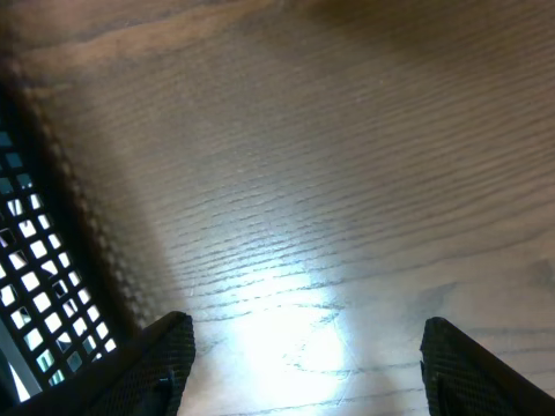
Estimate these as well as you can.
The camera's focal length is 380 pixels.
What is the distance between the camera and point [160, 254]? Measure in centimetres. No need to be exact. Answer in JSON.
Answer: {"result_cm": 25}
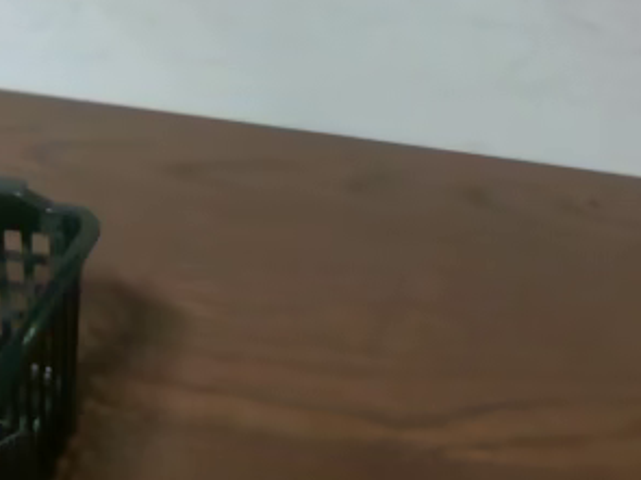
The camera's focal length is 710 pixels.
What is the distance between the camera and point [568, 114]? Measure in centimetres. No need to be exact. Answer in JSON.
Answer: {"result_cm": 58}
